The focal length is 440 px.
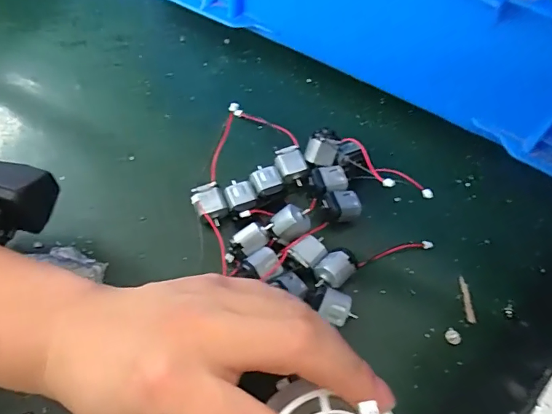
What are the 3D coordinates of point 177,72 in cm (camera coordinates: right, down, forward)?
(-7.6, -10.4, 33.9)

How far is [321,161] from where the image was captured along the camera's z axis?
28.8 centimetres

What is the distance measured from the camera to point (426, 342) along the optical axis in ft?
0.838

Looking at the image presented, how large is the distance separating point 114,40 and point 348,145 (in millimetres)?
209

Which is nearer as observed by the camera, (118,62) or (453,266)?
(453,266)

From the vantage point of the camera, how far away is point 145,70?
34.1 centimetres

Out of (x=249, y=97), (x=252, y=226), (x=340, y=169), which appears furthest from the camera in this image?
(x=249, y=97)

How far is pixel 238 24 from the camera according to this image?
0.326m

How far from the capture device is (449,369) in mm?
249

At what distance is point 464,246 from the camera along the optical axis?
28.3 centimetres

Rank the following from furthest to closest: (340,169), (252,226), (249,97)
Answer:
(249,97) → (340,169) → (252,226)

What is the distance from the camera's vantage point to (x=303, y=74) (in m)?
0.334

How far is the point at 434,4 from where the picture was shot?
0.762ft

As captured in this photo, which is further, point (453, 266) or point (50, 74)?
point (50, 74)

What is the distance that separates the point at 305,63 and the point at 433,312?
199 millimetres

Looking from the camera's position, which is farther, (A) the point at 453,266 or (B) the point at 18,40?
(B) the point at 18,40

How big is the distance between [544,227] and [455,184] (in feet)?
0.203

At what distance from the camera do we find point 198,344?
0.496 ft

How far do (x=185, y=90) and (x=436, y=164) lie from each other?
0.628 feet

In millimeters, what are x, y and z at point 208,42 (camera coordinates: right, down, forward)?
(-53, -130, 346)

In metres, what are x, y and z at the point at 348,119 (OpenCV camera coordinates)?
(0.053, -0.064, 0.320)

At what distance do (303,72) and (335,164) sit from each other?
0.088m
